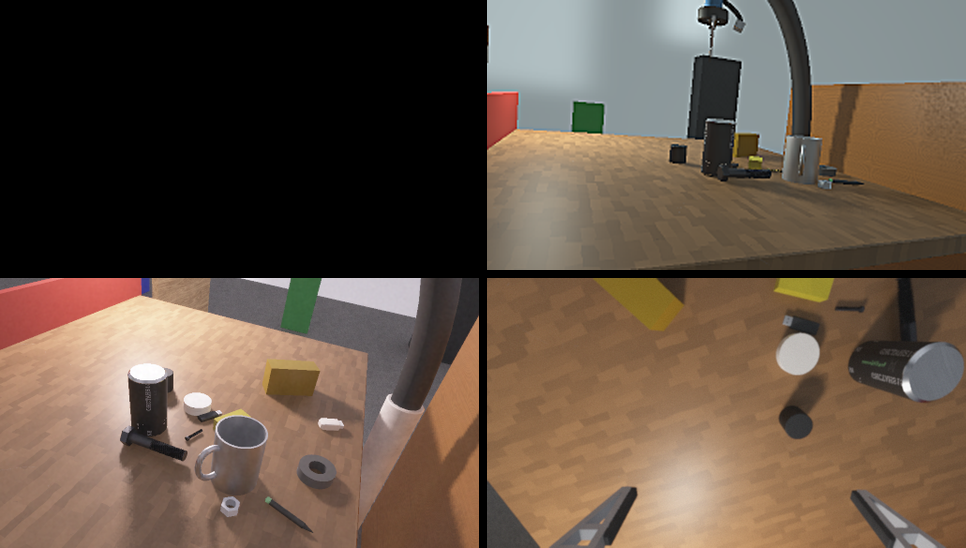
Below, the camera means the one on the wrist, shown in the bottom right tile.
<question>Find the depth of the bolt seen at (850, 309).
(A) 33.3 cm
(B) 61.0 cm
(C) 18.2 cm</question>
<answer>(A) 33.3 cm</answer>
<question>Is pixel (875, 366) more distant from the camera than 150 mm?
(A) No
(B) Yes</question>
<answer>(B) Yes</answer>
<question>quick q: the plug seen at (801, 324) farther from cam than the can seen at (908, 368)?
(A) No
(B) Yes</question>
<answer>(B) Yes</answer>
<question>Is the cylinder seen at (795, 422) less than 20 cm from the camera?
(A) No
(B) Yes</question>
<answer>(A) No</answer>
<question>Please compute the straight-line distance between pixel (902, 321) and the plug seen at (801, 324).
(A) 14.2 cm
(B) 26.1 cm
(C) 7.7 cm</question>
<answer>(A) 14.2 cm</answer>
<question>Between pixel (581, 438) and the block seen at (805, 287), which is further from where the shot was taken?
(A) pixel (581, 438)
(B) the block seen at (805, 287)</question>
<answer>(A) pixel (581, 438)</answer>
